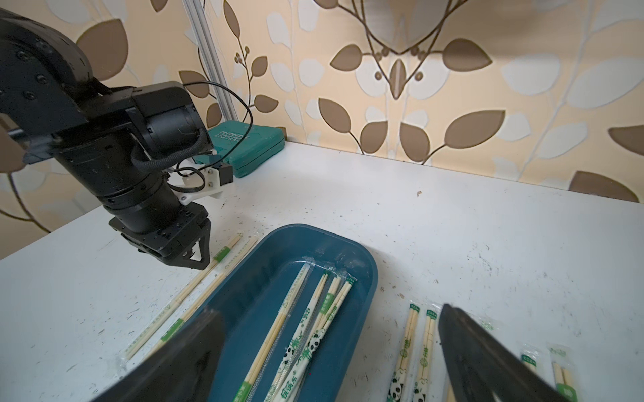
tool tip to the dark teal plastic tray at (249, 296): 25.0 centimetres
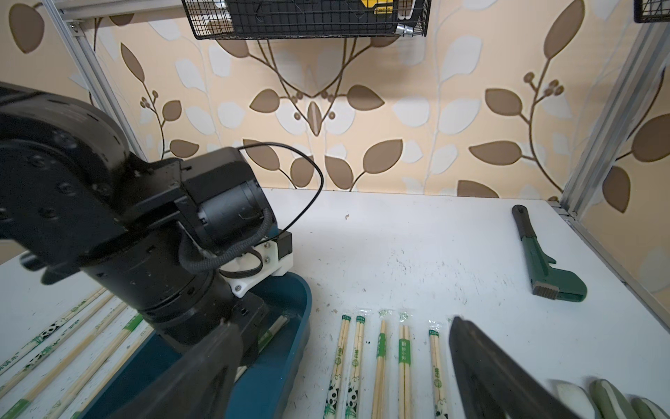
tool tip to the dark teal plastic tray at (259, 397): 23.8 centimetres
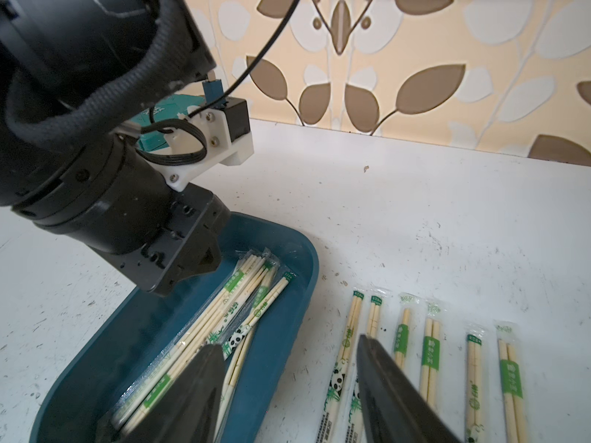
tool tip to the dark teal plastic tray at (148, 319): 23.5 centimetres
